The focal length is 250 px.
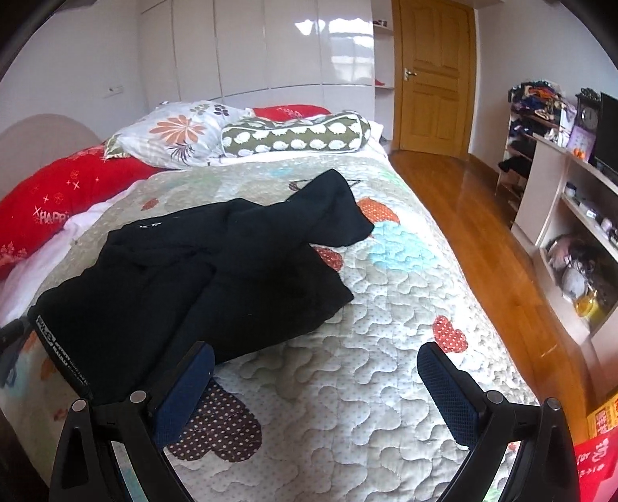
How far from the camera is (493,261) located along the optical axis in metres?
1.029

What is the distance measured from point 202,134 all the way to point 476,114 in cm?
294.6

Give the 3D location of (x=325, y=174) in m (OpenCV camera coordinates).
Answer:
(0.021, -0.098, 0.303)

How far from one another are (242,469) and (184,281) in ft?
0.597

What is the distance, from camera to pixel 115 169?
0.583 metres

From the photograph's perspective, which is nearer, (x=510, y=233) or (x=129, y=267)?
(x=129, y=267)

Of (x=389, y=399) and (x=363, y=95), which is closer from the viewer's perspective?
(x=389, y=399)

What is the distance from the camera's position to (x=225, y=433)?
0.130 meters

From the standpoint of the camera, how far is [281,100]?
5.884ft

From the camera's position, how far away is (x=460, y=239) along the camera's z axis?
119.0 centimetres

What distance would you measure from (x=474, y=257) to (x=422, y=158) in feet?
5.539

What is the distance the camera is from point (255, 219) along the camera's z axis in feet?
0.911

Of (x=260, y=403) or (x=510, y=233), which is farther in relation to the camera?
(x=510, y=233)

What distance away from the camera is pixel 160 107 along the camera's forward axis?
74.1 centimetres

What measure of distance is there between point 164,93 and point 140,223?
2232 mm

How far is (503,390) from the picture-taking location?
14.3cm

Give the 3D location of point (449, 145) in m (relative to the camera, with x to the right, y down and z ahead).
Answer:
(1.658, -1.303, 2.393)

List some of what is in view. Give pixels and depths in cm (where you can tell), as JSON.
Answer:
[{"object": "door", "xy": [433, 72]}, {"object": "pants", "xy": [198, 279], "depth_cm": 23.2}, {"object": "wooden floor", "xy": [477, 215], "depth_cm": 139.4}]
